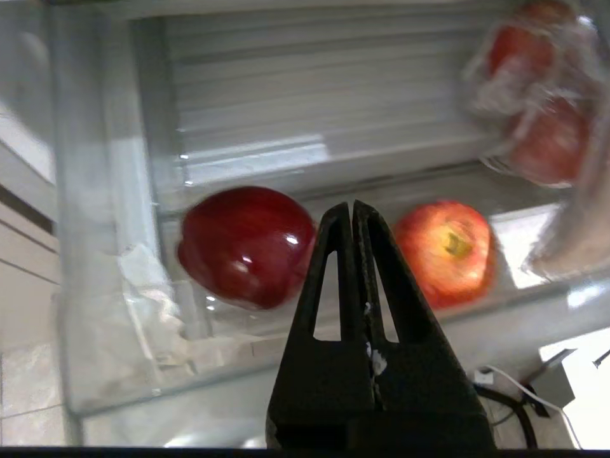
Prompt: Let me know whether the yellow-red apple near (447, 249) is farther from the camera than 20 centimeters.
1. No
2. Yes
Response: 2.

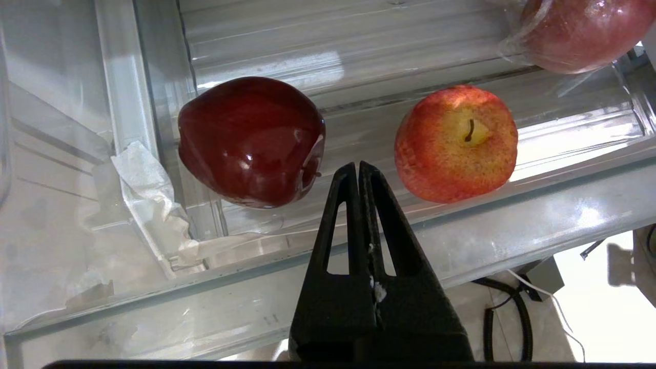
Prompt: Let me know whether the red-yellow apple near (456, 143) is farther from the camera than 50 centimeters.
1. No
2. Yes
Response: 1.

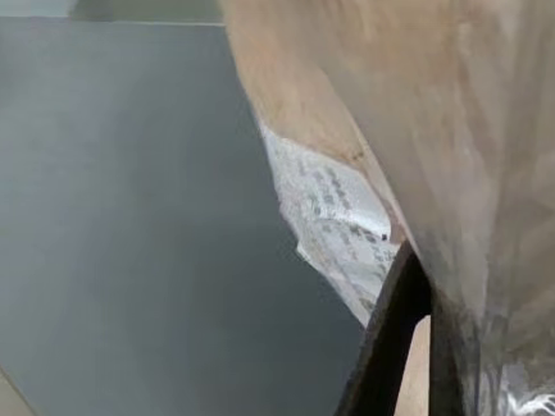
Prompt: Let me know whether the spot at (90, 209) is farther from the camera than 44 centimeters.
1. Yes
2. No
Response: 1.

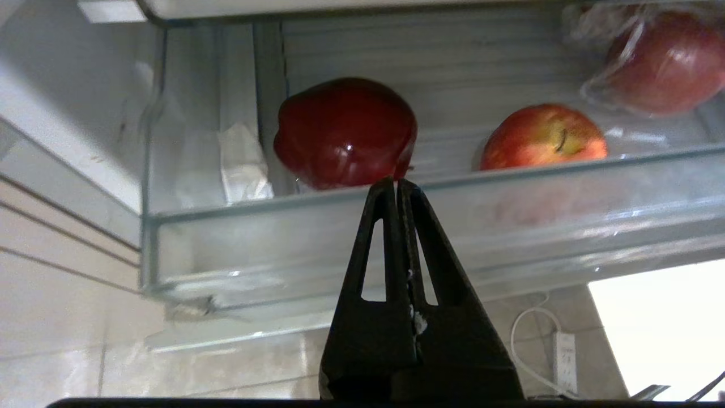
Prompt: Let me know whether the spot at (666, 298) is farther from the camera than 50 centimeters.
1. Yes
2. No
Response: 1.

